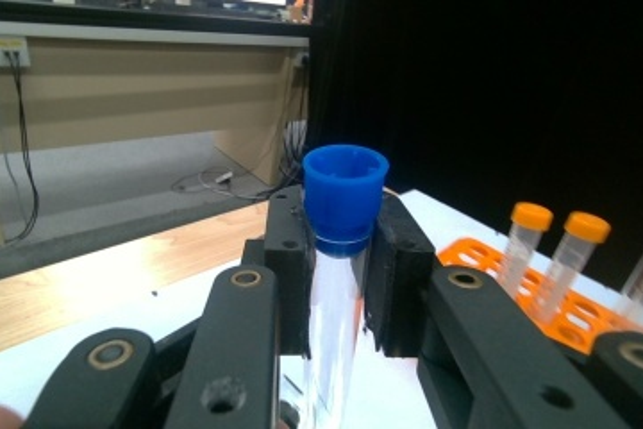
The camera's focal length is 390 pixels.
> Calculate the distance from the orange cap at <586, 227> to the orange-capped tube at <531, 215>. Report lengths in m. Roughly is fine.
0.03 m
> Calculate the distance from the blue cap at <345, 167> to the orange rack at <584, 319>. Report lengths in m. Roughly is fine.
0.30 m
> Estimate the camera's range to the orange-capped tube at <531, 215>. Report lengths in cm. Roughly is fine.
25 cm
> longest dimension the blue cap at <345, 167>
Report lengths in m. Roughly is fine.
0.03 m
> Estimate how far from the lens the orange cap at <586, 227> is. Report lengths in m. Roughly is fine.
0.25 m
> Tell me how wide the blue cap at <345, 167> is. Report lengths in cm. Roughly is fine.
2 cm
